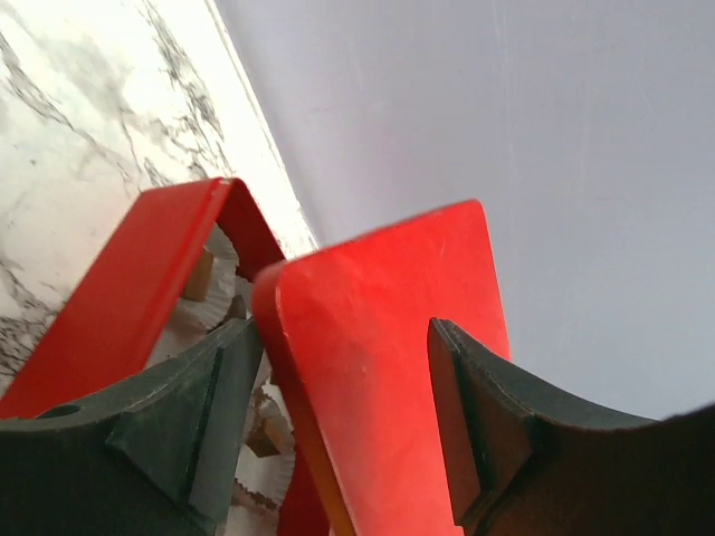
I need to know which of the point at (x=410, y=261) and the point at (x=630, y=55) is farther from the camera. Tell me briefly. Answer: Farther: the point at (x=630, y=55)
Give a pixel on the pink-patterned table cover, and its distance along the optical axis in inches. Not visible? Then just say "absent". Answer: absent
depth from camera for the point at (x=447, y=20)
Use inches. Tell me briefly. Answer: About 14.0 inches from the camera.
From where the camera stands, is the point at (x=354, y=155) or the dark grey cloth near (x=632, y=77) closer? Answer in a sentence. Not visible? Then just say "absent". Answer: absent
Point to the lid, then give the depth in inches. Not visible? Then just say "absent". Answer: (x=380, y=324), 6.9 inches
